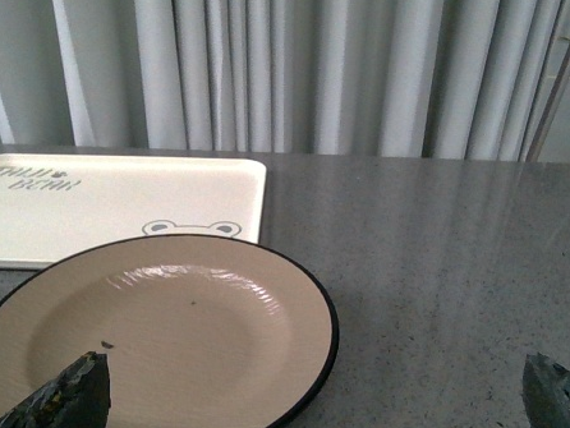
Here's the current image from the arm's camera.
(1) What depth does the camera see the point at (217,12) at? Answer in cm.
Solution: 64.7
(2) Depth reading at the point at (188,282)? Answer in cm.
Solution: 38.2
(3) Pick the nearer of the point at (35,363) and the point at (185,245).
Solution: point at (35,363)
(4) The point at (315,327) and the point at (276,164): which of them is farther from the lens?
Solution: point at (276,164)
